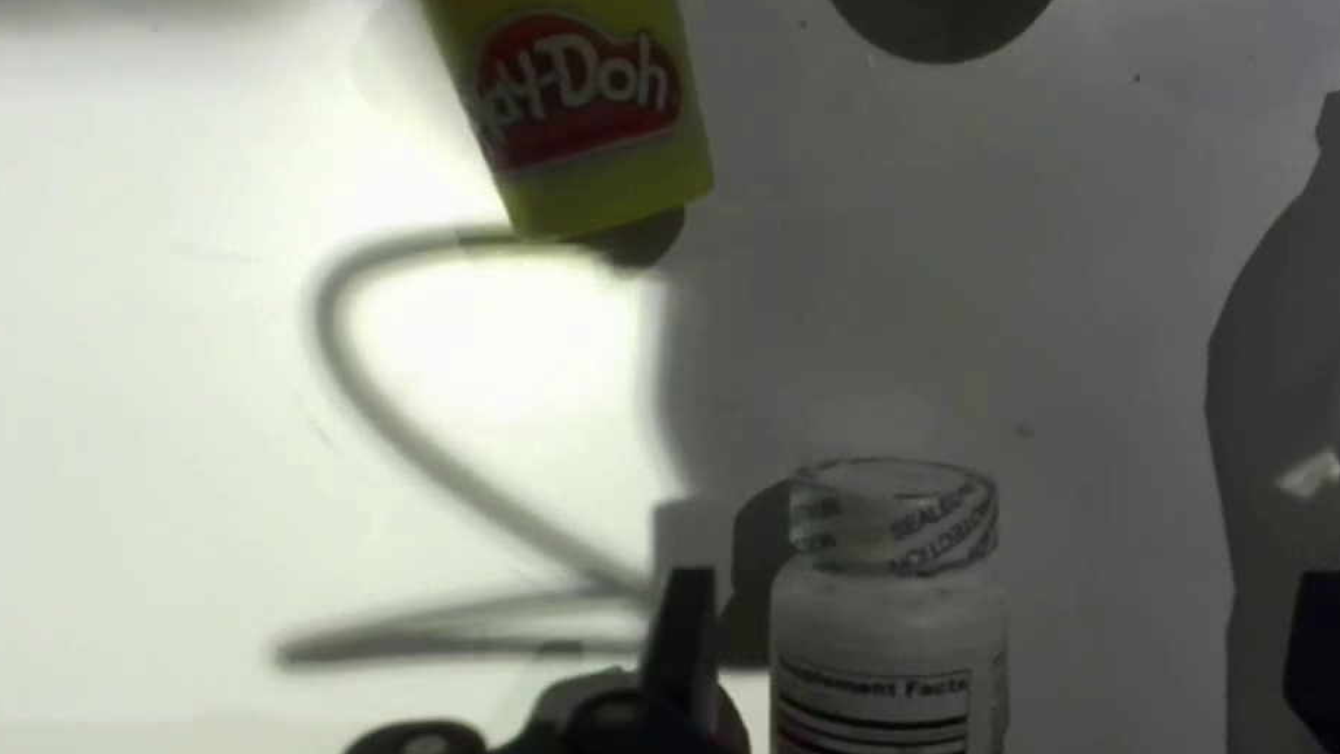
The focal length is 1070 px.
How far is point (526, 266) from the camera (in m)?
0.22
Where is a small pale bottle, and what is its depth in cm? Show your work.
Pixel: (889, 627)
Opposite edges: (769, 654), (1007, 654)
Apparent size = 1007 - 769 = 238 px
True size ≈ 4.3 cm
Depth = focal length * true size / apparent size = 1070 * 4.3 / 238 = 19.3 cm
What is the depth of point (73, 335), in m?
0.21
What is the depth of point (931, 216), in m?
0.22
